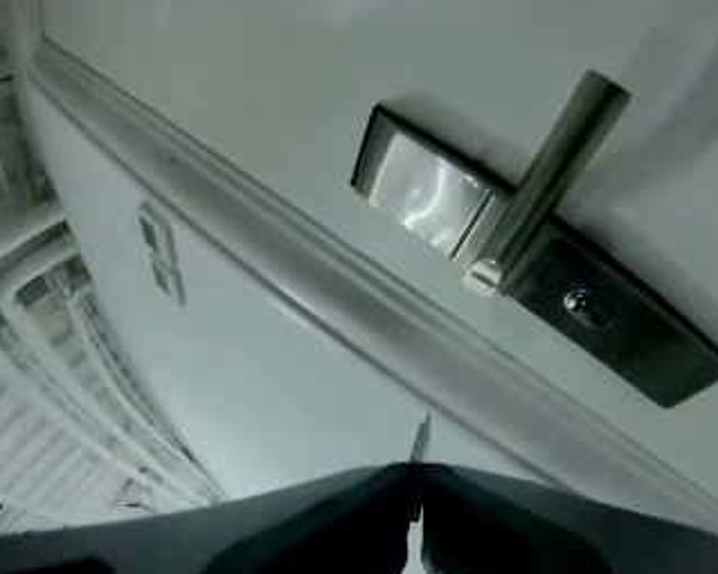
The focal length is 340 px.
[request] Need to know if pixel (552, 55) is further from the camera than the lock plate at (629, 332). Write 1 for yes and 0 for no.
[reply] 0
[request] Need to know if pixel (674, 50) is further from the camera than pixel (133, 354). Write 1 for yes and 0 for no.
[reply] 0
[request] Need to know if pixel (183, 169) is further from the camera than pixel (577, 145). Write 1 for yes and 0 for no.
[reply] 1
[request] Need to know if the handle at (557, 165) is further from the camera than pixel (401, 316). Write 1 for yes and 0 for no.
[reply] 0
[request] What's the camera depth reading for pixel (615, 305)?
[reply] 187 millimetres
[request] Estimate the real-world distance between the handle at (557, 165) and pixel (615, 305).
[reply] 127 millimetres
